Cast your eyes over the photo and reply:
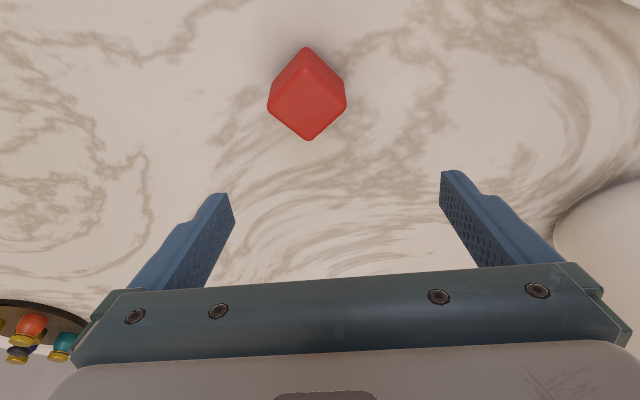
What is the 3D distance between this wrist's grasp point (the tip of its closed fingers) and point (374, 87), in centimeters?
13.5

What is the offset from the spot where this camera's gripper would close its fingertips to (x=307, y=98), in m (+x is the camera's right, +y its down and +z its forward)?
(-0.015, -0.069, 0.049)

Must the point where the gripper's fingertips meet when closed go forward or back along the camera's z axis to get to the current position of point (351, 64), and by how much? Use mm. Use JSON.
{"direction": "forward", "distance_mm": 77}

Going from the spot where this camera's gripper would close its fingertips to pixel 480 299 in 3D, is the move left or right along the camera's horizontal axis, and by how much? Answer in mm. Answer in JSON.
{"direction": "right", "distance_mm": 28}

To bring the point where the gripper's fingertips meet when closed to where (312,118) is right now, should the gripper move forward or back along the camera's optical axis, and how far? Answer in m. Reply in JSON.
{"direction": "forward", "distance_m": 0.060}

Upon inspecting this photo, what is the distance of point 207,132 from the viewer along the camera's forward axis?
11.16 inches

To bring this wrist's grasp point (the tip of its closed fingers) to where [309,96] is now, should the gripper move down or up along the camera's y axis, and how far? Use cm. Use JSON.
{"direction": "up", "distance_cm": 7.0}

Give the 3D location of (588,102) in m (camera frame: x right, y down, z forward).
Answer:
(0.233, -0.085, 0.266)

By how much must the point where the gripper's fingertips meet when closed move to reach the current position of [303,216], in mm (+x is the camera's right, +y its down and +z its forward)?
(-27, 21, 205)

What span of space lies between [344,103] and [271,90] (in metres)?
0.057

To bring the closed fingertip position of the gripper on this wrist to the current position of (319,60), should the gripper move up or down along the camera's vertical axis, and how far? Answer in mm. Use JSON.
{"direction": "up", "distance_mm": 102}

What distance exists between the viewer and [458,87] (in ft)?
0.836

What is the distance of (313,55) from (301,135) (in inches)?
2.26

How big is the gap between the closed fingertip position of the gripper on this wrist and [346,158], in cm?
15.0

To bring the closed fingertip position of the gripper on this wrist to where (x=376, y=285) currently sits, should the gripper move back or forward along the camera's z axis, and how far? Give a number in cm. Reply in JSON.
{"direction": "back", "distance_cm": 9.1}

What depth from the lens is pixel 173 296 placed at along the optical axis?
7.8 centimetres

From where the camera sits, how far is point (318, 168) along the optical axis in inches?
12.43

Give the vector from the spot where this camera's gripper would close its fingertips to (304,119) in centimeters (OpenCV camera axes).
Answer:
(-1.8, -5.8, 6.0)

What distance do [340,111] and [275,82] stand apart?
5.7 centimetres

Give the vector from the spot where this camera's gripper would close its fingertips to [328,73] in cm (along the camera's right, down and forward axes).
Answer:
(-0.1, -9.2, 6.1)
